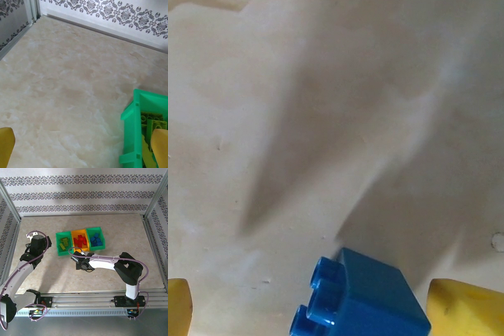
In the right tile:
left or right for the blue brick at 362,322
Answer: Right
